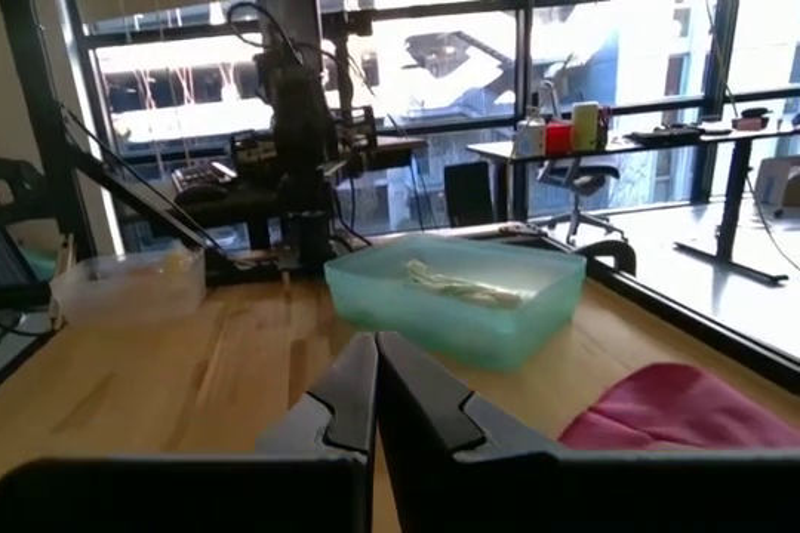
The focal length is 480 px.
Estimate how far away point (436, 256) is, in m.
0.683
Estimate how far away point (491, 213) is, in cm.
331.4
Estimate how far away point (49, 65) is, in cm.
65.7
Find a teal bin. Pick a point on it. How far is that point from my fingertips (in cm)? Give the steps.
Where the fingertips would meet: pixel (382, 348), depth ≈ 10.9 cm
Teal bin: pixel (489, 335), depth ≈ 44.3 cm
Forward = object depth − fingertip depth = 44.3 − 10.9 = 33.4 cm
Right of the fingertips ≈ 13.1 cm
Down from the fingertips ≈ 4.5 cm
Straight-line distance = √(forward² + right² + down²) = √(33.4² + 13.1² + 4.5²) = 36.2 cm
